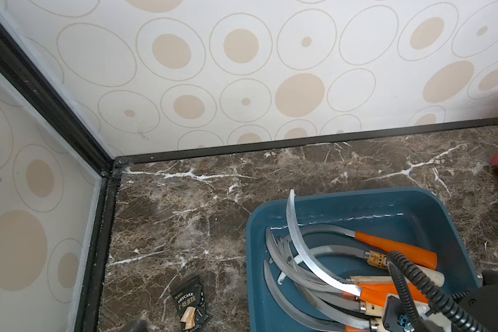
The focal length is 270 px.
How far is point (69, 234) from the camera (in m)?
0.488
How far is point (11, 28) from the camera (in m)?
0.365
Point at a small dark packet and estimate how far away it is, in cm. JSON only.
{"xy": [189, 295], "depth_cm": 43.1}
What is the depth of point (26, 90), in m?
0.407
